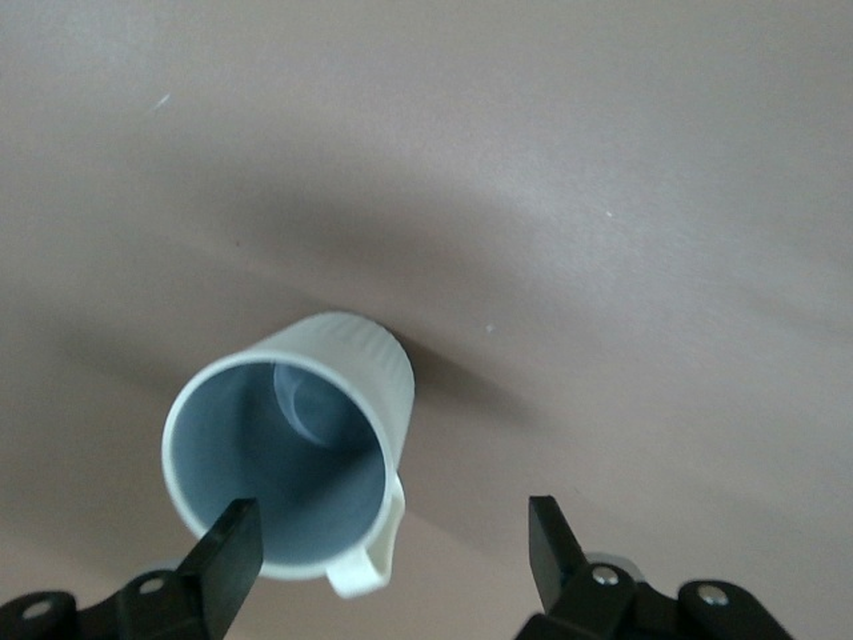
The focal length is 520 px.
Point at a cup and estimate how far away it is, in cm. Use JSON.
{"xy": [295, 423], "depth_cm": 27.4}
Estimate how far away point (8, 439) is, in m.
0.30
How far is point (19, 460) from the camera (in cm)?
29.9
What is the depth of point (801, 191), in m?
0.23
